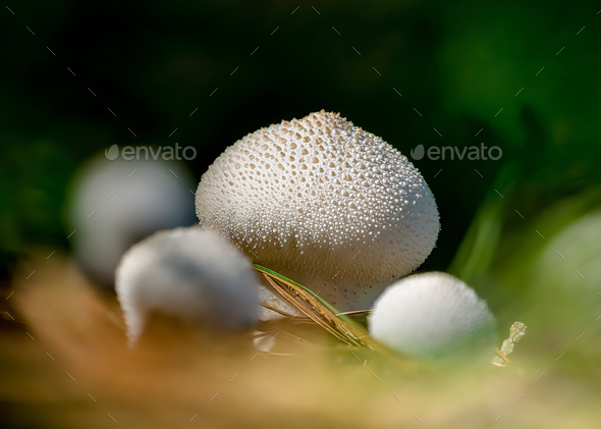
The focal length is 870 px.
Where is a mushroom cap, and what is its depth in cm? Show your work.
Location: (322, 206)
Edges: (208, 169), (434, 243)
Apparent size = sqrt((434 - 208)^2 + (243 - 169)^2) = 238 px
Real size: about 4.1 cm
Depth = focal length * real size / apparent size = 870 * 4.1 / 238 = 15.0 cm
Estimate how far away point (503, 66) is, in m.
0.158
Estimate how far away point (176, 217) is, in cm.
15.2
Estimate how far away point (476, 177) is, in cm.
16.7
